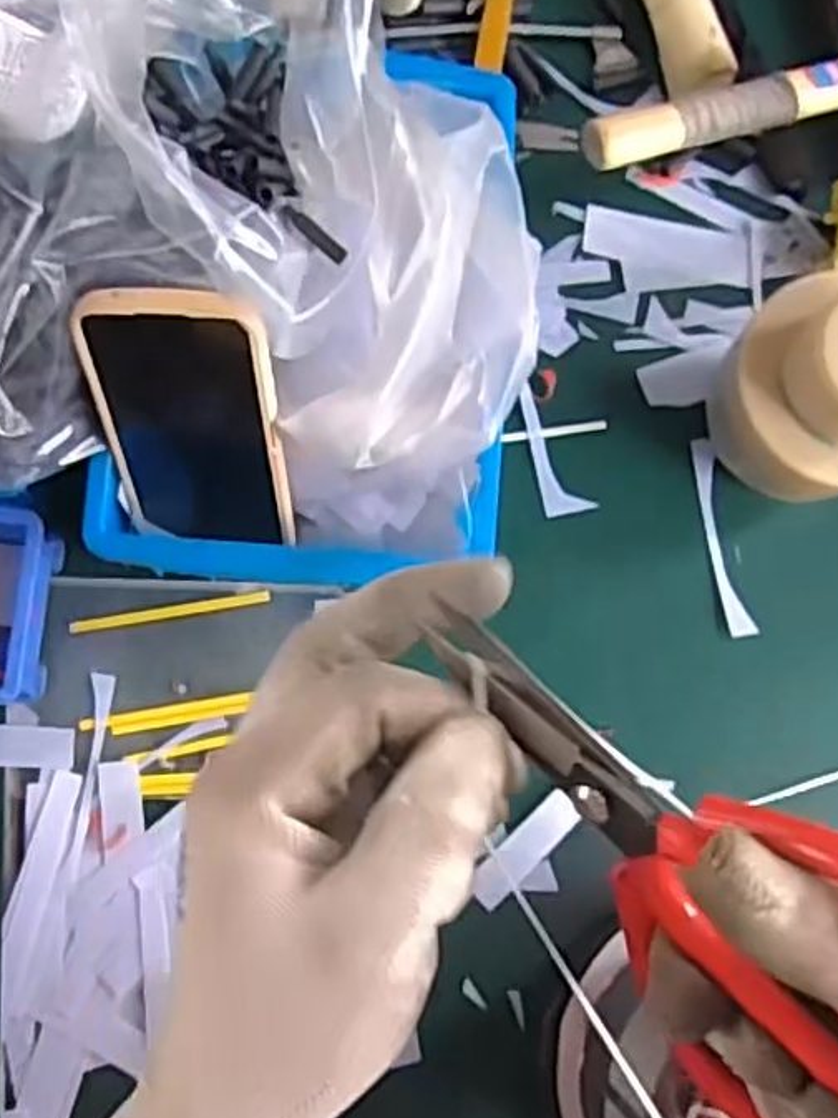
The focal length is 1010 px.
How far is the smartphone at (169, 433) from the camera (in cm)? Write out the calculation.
Edges: (187, 290), (187, 540)
Actual size across the line of sight ≈ 11.6 cm
Size in the image = 540 - 290 = 250 px
Distance from the camera = focal length · actual size / size in the image = 1010 · 11.6 / 250 = 46.9 cm
